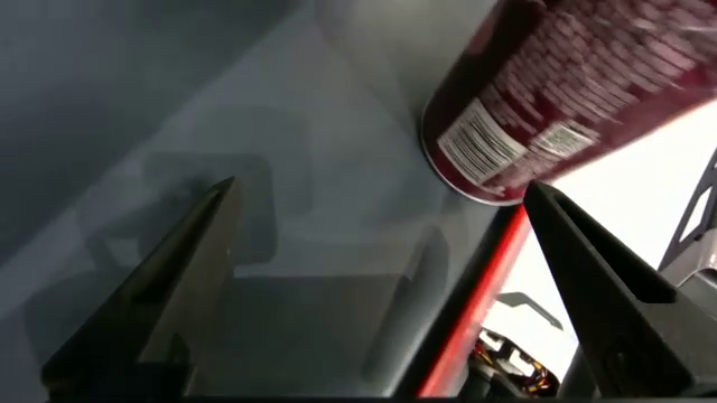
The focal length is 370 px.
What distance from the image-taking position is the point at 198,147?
0.146 meters

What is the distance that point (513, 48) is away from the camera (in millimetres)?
104

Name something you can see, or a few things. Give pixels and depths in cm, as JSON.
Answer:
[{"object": "barcode", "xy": [483, 141], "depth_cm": 13.1}]

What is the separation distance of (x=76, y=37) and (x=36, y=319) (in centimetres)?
11.4

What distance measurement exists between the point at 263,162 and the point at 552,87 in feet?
0.345

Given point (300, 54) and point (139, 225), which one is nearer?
point (139, 225)

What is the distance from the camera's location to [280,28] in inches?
6.72

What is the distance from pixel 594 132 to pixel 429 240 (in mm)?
69

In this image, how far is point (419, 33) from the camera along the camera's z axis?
183 mm

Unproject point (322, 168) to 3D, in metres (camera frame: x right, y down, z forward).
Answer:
(-0.016, -0.017, 0.153)

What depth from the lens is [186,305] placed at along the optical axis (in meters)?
0.083

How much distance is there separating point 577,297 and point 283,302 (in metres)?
0.093

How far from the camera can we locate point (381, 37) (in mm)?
179

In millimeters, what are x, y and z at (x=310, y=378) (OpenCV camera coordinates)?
(-17, 59, 127)

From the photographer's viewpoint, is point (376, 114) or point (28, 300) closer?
point (28, 300)

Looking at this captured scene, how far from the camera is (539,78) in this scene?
102 mm

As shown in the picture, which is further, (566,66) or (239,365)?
(239,365)

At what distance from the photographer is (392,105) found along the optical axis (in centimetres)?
16.8
